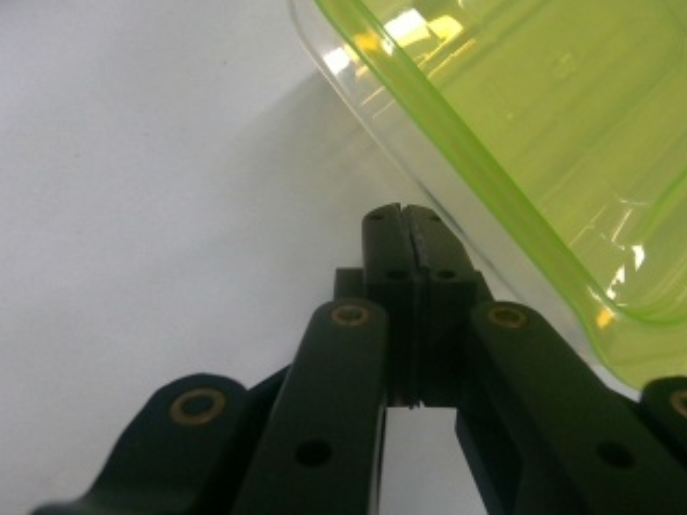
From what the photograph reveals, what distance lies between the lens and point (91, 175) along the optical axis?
11.4 cm

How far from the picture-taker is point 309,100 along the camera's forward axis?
0.410 ft

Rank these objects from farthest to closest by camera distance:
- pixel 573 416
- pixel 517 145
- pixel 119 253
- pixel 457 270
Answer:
pixel 517 145 → pixel 119 253 → pixel 457 270 → pixel 573 416

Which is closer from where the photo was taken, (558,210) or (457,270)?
(457,270)

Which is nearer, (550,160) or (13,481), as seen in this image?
(13,481)

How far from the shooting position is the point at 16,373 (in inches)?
4.19

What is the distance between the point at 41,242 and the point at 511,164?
122 mm

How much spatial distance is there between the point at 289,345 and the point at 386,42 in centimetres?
8.5

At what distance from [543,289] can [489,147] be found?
0.140ft

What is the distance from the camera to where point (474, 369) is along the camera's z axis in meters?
0.075

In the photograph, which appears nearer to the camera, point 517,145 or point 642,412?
point 642,412

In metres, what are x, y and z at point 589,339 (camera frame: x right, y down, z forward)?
(0.068, 0.023, 0.125)

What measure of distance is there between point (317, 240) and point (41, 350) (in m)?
0.067

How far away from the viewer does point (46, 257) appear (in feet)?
0.361

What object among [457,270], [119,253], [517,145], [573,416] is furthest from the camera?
[517,145]

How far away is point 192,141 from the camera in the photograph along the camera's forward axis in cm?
11.9

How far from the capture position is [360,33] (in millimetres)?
126

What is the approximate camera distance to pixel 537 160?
13.5 cm

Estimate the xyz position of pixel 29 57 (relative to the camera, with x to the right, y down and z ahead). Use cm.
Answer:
(-7.4, -4.7, 11.4)

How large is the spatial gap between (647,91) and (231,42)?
0.130 m

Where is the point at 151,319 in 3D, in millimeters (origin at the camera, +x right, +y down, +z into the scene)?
(-45, 15, 113)

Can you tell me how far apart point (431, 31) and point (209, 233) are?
8.5cm

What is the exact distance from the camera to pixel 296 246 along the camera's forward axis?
0.395ft
